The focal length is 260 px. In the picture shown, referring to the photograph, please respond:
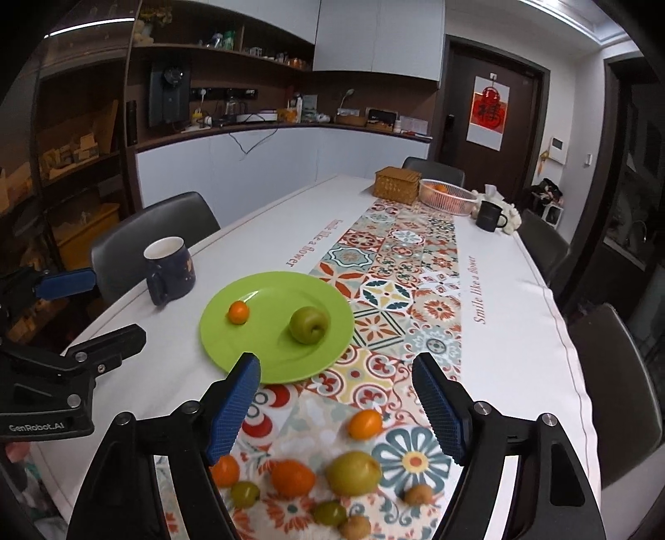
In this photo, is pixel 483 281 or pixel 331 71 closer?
pixel 483 281

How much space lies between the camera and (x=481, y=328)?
0.39m

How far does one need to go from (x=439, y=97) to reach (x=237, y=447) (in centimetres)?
237.6

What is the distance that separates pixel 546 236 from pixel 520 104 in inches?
72.97

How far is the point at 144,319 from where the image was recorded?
1.101 feet

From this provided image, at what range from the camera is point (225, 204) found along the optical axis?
3.879 ft

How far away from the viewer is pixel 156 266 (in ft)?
1.09

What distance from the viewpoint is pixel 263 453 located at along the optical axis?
0.703ft

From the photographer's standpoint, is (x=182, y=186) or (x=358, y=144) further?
(x=358, y=144)

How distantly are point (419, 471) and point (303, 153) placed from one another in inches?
75.87

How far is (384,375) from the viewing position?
0.31 meters

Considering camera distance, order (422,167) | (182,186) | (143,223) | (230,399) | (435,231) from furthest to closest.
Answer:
1. (422,167)
2. (182,186)
3. (435,231)
4. (143,223)
5. (230,399)

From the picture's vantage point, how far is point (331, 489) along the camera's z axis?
0.19m

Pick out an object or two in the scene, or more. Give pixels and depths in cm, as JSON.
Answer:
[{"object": "yellow-green pear-like fruit", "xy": [353, 474], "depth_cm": 17.2}, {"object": "patterned runner", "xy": [399, 291], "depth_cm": 45.8}, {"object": "kumquat", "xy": [365, 424], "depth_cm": 22.9}]

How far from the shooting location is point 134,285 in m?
0.42

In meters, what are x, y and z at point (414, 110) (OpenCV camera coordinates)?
(0.651, -1.466, 1.697)

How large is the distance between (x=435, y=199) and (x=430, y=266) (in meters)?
0.47

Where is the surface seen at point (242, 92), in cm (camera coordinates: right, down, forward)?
(-66.3, -137.4, 133.7)
